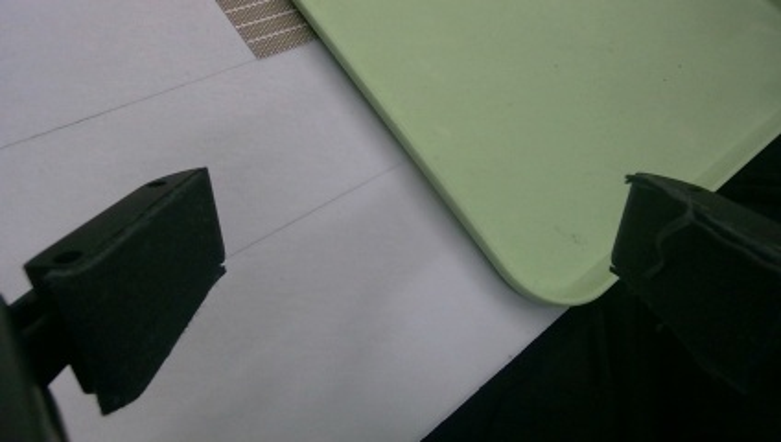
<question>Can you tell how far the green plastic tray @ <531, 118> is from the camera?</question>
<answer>23.4 cm or so.</answer>
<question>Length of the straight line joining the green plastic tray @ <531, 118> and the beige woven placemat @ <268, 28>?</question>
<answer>16.1 cm</answer>
